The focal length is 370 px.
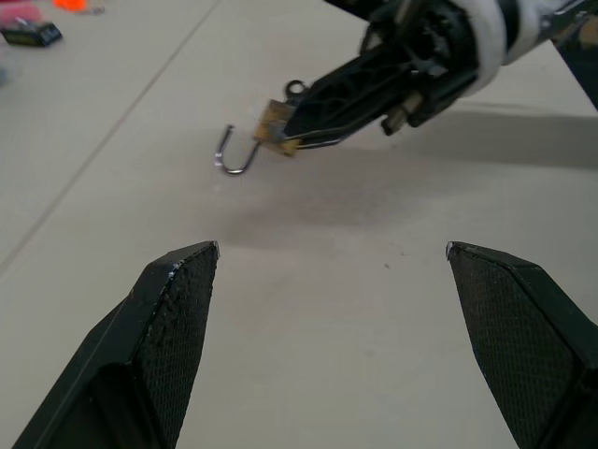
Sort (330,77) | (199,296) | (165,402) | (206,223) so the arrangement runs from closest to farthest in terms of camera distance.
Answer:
(165,402), (199,296), (330,77), (206,223)

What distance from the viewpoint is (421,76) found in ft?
0.579

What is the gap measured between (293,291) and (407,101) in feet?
0.364

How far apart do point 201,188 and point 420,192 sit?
14.0 cm

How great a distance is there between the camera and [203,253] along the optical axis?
0.090 m

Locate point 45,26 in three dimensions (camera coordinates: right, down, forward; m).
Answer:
(-0.247, -0.193, 0.350)

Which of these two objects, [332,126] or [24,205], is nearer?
[332,126]

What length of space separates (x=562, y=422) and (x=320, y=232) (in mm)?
160

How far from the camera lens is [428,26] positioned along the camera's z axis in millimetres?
171

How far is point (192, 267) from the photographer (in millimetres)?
83

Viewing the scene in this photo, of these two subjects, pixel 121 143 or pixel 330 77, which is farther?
pixel 121 143

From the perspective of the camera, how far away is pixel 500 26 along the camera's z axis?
6.87 inches

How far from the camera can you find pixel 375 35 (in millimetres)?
185

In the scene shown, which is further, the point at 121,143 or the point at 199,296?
the point at 121,143

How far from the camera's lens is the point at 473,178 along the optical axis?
24.0 centimetres

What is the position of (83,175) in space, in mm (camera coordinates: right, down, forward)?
(-148, -35, 248)

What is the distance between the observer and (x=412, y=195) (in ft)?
0.761

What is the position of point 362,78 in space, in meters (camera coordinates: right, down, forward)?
(0.029, -0.069, 0.171)

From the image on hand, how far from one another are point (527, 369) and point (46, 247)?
0.241 meters

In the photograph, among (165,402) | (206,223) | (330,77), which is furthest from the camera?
(206,223)

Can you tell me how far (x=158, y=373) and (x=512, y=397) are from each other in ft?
0.224

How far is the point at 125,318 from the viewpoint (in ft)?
0.207

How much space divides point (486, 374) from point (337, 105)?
13.0 cm
